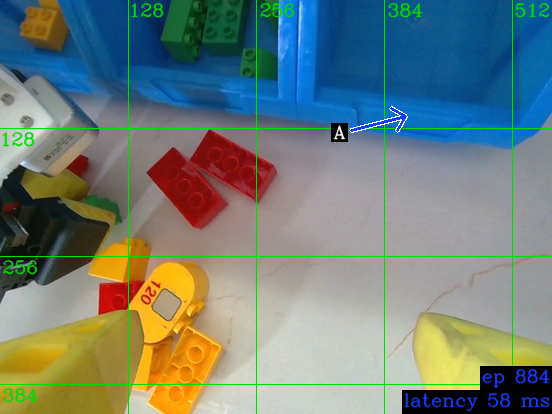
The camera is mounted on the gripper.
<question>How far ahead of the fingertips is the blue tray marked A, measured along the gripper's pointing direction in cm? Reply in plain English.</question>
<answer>The remaining forward travel before the fingers are even with the blue tray marked A is 16.2 cm.</answer>
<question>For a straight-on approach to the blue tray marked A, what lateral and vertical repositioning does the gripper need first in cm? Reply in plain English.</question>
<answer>The planar move that aligns the end effector with the blue tray marked A is 8.5 cm right and 2.4 cm up.</answer>
